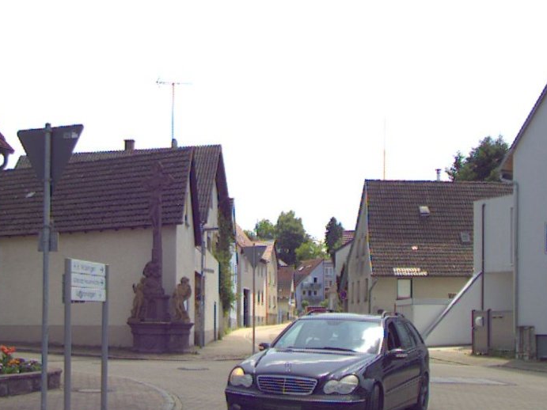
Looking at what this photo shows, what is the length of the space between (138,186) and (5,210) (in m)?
5.66

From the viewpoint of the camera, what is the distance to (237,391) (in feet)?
28.4

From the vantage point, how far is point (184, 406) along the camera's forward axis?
10.3 metres

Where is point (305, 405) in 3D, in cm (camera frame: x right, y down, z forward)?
(35, 211, 844)

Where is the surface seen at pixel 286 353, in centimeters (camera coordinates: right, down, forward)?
(14, 160, 868)

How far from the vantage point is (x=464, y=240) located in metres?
47.3

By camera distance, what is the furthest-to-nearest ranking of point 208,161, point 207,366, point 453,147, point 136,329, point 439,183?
point 453,147 → point 439,183 → point 208,161 → point 136,329 → point 207,366

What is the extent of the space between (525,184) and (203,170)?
21.6 m

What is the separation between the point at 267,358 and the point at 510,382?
8487mm

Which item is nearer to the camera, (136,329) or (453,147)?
(136,329)

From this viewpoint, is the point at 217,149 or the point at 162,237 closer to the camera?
the point at 162,237

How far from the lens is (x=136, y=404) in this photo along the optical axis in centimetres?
1014

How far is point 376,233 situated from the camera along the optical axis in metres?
47.1

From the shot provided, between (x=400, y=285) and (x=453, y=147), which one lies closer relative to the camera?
(x=400, y=285)

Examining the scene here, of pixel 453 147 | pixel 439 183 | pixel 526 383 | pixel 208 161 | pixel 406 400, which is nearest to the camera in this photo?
pixel 406 400

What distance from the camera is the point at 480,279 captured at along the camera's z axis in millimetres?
37363

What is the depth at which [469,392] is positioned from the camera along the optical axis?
13388mm

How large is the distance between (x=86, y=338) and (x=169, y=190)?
221 inches

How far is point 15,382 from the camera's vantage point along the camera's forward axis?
11244 mm

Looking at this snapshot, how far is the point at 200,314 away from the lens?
35.3m

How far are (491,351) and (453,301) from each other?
978cm

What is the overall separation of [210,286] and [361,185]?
46.3ft

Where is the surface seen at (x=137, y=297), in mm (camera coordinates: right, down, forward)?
(-4397, 2845, 24666)
